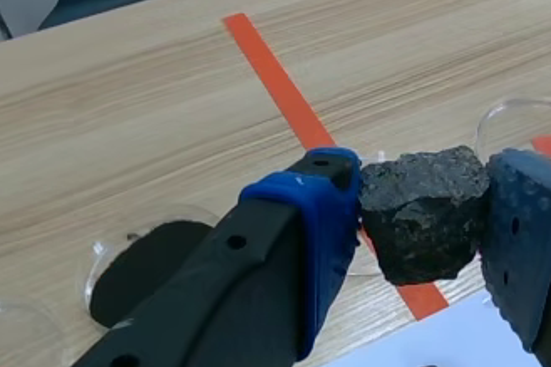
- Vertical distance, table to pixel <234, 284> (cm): 22.9
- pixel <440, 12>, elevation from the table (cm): 0.0
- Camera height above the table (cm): 30.5
